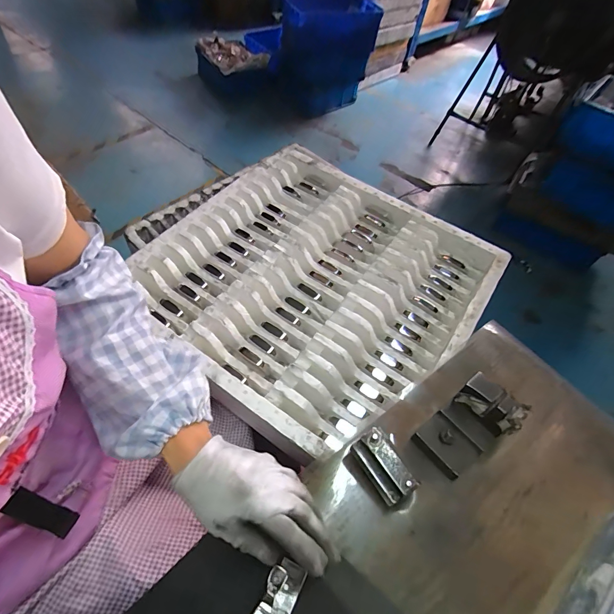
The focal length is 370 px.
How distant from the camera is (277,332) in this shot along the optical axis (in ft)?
1.99

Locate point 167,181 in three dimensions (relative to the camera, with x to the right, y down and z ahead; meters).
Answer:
(-0.823, -0.741, 2.147)

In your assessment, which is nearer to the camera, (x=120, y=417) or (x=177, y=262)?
(x=120, y=417)

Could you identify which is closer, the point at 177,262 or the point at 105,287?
the point at 105,287

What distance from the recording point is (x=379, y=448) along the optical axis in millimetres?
382

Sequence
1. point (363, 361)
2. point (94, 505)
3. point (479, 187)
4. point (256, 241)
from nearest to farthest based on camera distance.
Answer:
point (94, 505) < point (363, 361) < point (256, 241) < point (479, 187)

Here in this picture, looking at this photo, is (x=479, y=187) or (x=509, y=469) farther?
(x=479, y=187)

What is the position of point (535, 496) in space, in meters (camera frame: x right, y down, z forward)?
(0.262, 0.218, 0.427)

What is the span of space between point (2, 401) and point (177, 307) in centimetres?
40.3

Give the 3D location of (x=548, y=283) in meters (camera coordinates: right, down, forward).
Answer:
(1.177, -0.113, 1.862)

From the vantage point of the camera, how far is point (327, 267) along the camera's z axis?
69.6 cm

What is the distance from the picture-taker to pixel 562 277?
1823mm

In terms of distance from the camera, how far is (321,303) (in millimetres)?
656

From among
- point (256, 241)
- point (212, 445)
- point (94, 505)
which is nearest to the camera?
point (212, 445)

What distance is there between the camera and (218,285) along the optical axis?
656mm

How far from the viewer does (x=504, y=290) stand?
195.2cm

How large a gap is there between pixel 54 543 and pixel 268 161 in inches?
30.31

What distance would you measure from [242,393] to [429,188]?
213.0 cm

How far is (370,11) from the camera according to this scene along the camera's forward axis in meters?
2.19

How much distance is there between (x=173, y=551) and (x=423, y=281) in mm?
594

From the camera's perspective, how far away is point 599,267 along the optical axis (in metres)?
2.06

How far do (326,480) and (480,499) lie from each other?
172 mm

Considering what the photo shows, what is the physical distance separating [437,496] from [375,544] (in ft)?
0.29
